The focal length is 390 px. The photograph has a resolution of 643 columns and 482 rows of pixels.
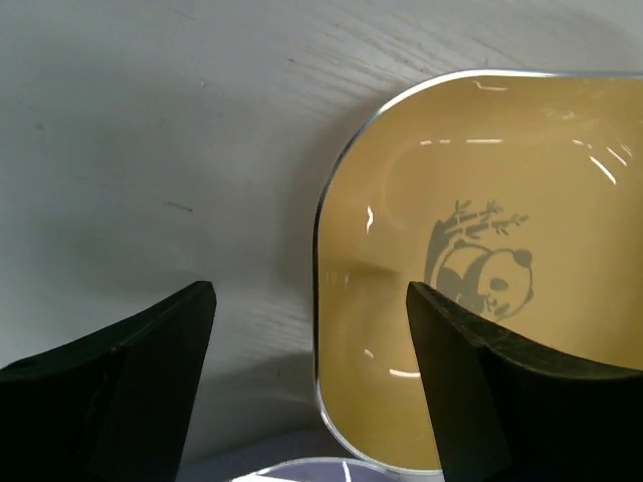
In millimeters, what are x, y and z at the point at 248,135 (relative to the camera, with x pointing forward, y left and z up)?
(139, 27, 40)

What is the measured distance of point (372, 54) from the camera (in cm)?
13.5

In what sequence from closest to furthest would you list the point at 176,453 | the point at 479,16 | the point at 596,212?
the point at 176,453, the point at 479,16, the point at 596,212

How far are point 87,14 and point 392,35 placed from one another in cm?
9.9

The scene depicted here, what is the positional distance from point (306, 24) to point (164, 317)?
10.3 centimetres

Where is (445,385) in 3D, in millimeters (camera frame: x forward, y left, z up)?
(103, -32, -37)

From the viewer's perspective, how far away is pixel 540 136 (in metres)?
0.149

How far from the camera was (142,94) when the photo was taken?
0.432 feet

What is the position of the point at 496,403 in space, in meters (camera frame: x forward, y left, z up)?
(0.073, -0.032, -0.029)

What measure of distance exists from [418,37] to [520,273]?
0.103 meters

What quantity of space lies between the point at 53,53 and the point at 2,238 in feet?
0.224

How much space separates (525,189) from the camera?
0.155 m

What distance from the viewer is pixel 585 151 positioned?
15.2 centimetres

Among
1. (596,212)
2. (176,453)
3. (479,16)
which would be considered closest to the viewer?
(176,453)

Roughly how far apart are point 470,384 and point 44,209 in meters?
0.150

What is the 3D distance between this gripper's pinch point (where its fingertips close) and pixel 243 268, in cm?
2.7

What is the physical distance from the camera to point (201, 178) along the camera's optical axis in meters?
0.142

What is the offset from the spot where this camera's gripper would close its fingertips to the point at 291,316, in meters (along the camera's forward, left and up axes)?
(0.013, 0.008, -0.013)

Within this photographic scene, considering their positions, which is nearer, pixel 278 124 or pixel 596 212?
pixel 278 124

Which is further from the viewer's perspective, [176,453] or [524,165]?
[524,165]

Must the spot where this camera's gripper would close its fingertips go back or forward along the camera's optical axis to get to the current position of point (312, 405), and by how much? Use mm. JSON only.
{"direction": "forward", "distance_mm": 28}

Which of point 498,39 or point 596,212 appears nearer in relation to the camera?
point 498,39

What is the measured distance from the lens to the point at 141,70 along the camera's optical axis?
0.129 metres

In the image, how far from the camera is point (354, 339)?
0.552 ft

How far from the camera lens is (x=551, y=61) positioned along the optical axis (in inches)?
5.55

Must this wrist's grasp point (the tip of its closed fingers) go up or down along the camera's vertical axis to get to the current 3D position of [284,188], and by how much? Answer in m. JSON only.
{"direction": "up", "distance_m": 0.038}

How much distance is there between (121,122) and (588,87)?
169 mm
